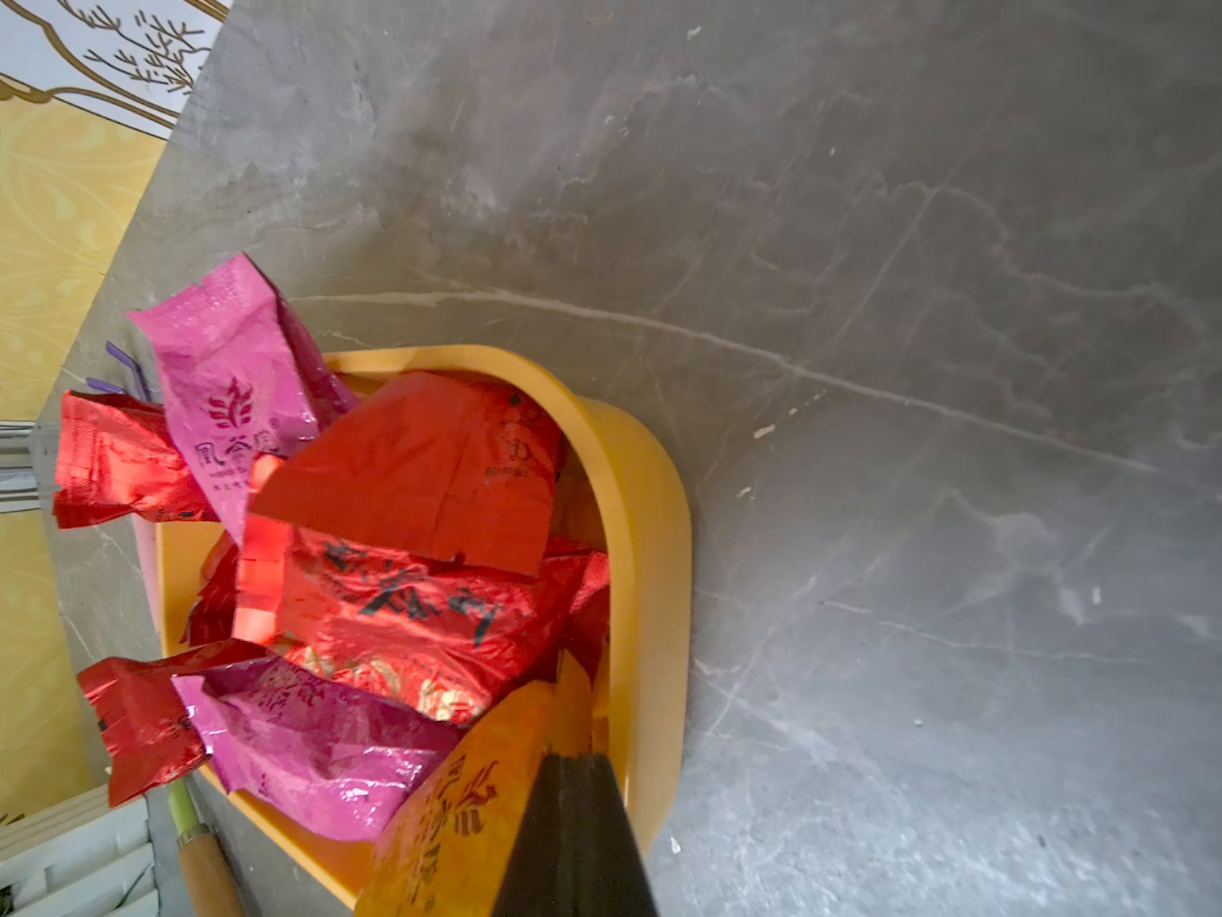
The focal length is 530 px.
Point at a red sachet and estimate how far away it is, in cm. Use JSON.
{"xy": [122, 470], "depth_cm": 20.4}
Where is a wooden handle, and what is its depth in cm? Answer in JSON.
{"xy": [207, 874], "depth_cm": 36.4}
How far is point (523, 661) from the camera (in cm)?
13.3
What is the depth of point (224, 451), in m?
0.15
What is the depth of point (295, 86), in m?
0.28
